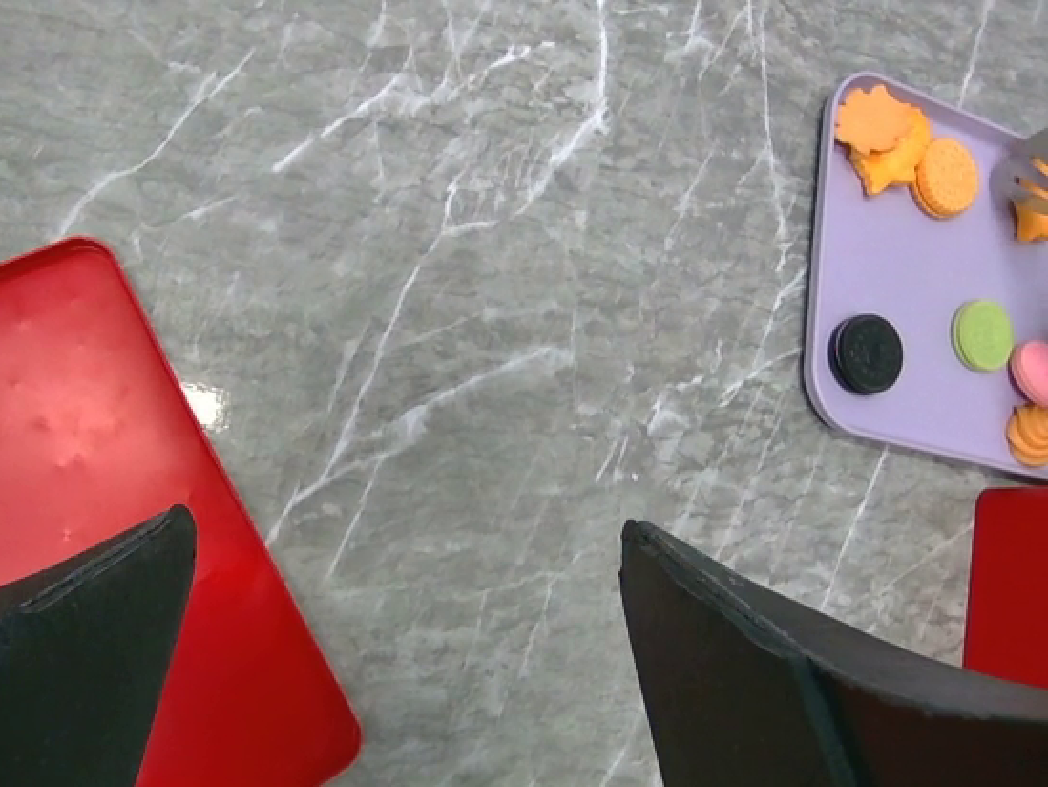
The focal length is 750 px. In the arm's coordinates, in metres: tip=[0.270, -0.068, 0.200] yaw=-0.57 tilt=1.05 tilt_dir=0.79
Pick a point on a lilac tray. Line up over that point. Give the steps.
Lilac tray: pixel (884, 258)
Where the gripper would land: (278, 536)
Gap right in the image ~ 0.353 m
Gap up in the image ~ 0.169 m
Image right, in the arm's axes = (cos(yaw), sin(yaw)) = (cos(-0.57), sin(-0.57)) = (0.842, -0.540)
Image up, in the arm's axes = (-sin(yaw), cos(yaw)) = (0.540, 0.842)
Move = gap right * image right + gap up * image up = 0.353 * (0.842, -0.540) + 0.169 * (0.540, 0.842) = (0.388, -0.048) m
Goal = tip + move = (0.270, -0.068) + (0.388, -0.048) = (0.658, -0.116) m
Length of the move = sqrt(0.388**2 + (-0.048)**2) = 0.391 m
Lined up before moving (within 0.02 m)? 0.391 >= 0.02, so no
